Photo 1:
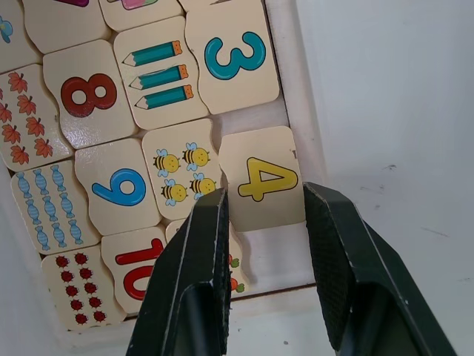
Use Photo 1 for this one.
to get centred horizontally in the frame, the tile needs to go right.
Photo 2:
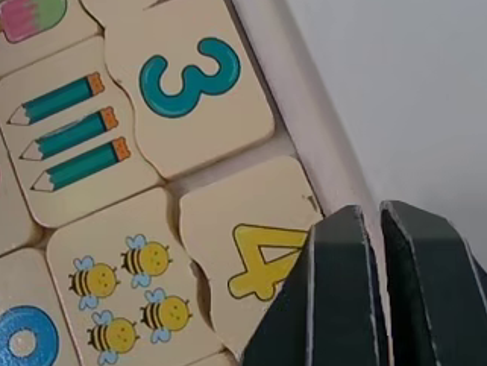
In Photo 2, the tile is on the left.
